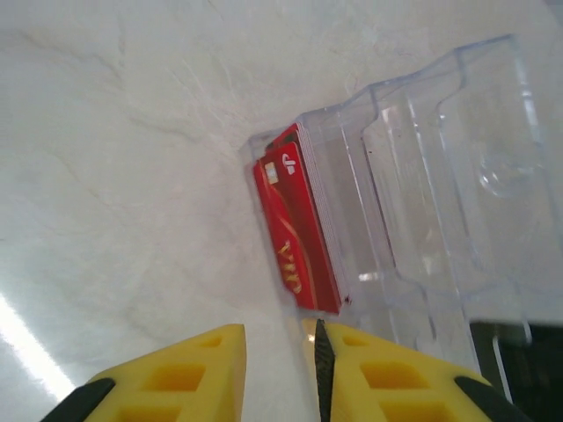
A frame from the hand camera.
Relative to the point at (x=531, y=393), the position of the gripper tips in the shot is higher.
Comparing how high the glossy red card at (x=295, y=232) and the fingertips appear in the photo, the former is higher.
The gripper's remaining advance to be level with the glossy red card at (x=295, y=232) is 0.09 m.
